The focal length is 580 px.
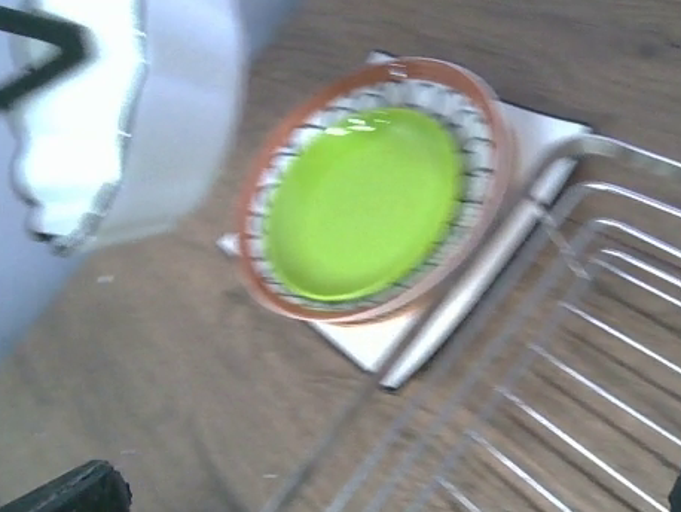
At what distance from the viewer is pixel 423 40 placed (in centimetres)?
51.4

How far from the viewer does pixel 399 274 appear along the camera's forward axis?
1.169ft

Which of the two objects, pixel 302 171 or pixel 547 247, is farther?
pixel 302 171

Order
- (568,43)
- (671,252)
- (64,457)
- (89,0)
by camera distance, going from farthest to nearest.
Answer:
1. (64,457)
2. (568,43)
3. (671,252)
4. (89,0)

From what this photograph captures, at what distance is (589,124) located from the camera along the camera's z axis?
0.39m

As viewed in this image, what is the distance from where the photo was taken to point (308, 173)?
447 millimetres

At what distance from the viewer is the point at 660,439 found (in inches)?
11.14

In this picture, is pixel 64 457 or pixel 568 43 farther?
pixel 64 457

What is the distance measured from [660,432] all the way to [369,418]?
175mm

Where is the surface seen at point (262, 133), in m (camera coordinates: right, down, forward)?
(-0.074, -0.117, 0.571)

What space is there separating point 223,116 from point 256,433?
268mm

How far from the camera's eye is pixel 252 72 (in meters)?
0.63

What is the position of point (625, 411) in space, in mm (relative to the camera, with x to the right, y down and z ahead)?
(154, 84, 298)

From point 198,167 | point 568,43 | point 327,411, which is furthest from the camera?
point 568,43

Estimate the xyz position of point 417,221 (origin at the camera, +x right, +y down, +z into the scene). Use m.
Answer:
(0.051, -0.023, 0.380)

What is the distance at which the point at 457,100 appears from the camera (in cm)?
39.7

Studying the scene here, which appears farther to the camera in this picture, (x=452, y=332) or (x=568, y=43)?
(x=568, y=43)

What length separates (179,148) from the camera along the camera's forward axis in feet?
0.69

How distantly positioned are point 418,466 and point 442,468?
0.01 m

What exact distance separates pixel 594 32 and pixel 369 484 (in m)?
0.36

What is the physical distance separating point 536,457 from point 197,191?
0.23 m

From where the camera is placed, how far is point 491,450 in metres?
0.33

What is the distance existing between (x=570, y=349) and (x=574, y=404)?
0.108 ft
